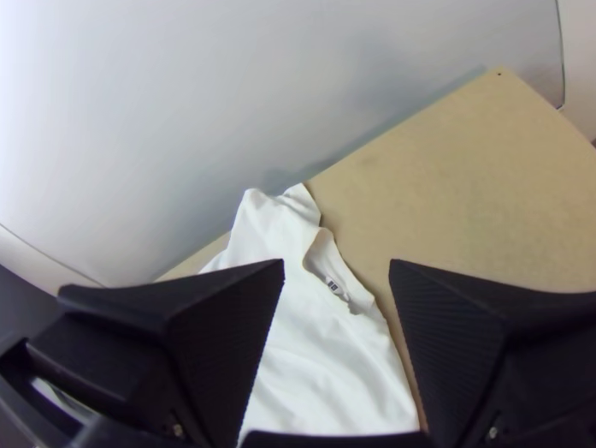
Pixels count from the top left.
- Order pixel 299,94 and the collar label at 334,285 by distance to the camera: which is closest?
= collar label at 334,285
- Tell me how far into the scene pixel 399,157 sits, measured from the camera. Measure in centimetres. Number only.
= 44.7
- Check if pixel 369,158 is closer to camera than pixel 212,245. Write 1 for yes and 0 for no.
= 1
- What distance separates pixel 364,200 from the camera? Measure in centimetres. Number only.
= 45.5
